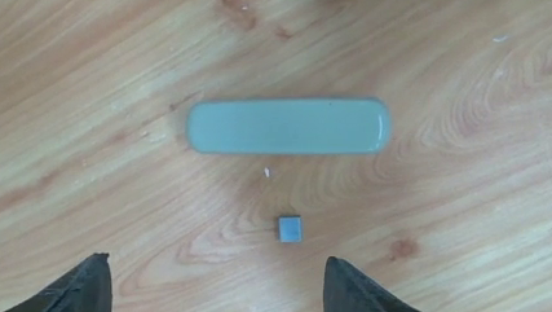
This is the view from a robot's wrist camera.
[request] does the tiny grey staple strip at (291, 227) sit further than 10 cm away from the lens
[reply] Yes
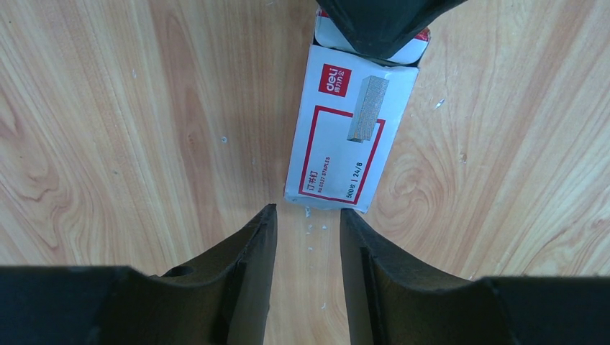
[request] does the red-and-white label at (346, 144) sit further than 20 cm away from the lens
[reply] No
